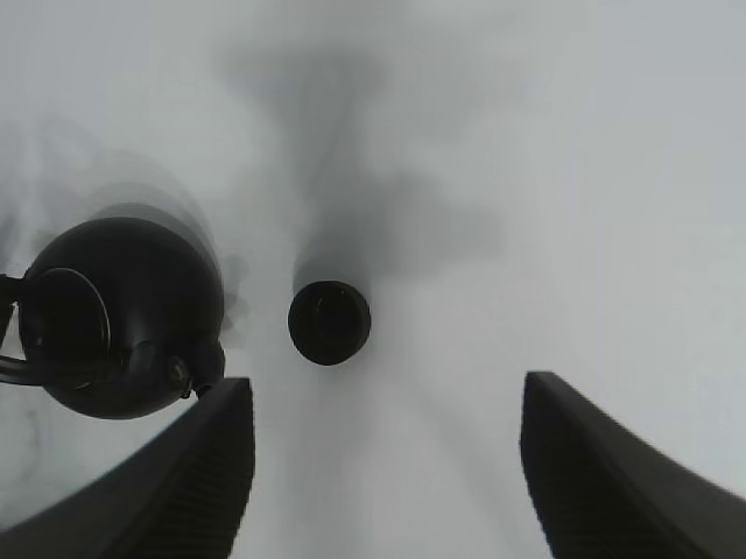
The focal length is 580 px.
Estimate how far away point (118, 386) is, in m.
0.331
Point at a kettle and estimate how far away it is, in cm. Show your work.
Position in the image: (118, 302)
Edge pixels: (112, 218), (112, 418)
Span in pixels = 418 − 218 = 200 px
Real span ≈ 12.1 cm
Depth = focal length × real span ÷ span in pixels = 580 × 12.1 ÷ 200 = 35.1 cm
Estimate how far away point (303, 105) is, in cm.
38.6
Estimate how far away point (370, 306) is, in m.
0.378
